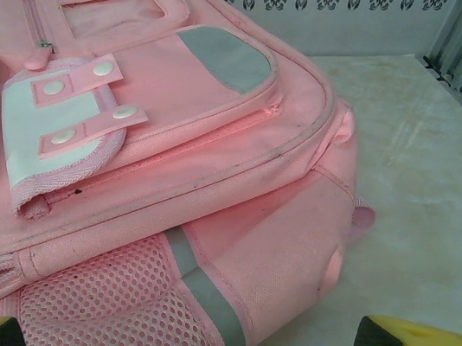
<question>Hit the bag located at [161, 208] from its right side, as seen in the image: would it move toward the picture's middle?</question>
<answer>No.</answer>
<question>Which half of a non-mirrored copy of this photo contains the part of the bag located at [161, 208], right or left?</question>
<answer>Left.</answer>
